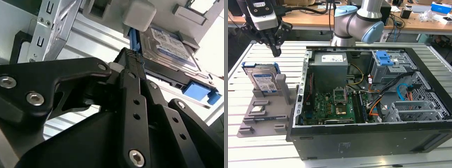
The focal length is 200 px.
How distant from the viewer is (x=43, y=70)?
88mm

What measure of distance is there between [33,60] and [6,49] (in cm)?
3.7

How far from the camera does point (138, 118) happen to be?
85 mm

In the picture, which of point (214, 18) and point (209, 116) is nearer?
point (214, 18)

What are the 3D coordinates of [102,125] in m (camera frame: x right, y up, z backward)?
(-0.004, -0.017, -0.082)

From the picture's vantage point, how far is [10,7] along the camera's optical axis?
194 millimetres

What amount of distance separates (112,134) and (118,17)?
298 mm

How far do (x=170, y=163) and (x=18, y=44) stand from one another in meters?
0.189

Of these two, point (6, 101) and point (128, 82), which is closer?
point (6, 101)

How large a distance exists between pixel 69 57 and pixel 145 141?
0.357 metres

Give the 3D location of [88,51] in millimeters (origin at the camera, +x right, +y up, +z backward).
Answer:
(-47, 66, -395)

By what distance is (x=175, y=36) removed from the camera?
1.107ft

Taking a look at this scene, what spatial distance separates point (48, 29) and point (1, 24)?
5.7cm

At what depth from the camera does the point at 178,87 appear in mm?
242

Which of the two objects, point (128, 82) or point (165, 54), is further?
point (165, 54)

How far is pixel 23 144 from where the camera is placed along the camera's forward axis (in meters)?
0.068

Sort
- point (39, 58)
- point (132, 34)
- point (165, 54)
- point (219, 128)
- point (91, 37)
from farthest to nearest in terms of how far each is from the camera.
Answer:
1. point (219, 128)
2. point (91, 37)
3. point (132, 34)
4. point (165, 54)
5. point (39, 58)

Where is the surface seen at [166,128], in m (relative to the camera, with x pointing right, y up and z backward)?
(0.024, -0.020, -0.089)

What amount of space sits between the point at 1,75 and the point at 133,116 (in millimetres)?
54

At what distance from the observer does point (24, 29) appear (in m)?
0.206

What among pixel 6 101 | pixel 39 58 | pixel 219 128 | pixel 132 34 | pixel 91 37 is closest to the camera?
pixel 6 101

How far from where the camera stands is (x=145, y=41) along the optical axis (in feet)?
0.851

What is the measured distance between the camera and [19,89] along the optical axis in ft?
0.241
